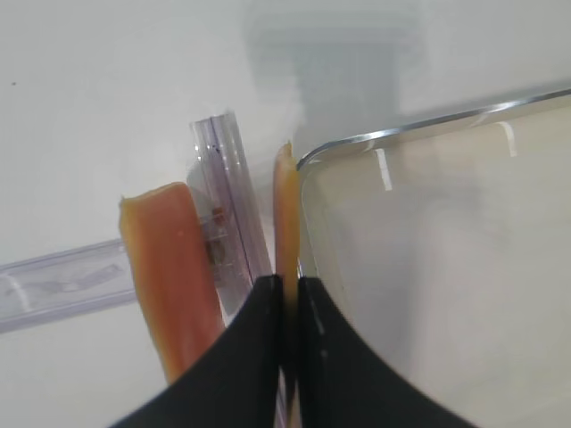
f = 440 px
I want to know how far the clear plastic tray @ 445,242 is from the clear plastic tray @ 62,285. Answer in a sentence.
Going straight from the clear plastic tray @ 445,242 to the clear plastic tray @ 62,285 covers 205 mm.

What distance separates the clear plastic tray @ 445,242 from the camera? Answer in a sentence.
In this image, the depth of the clear plastic tray @ 445,242 is roughly 237 mm.

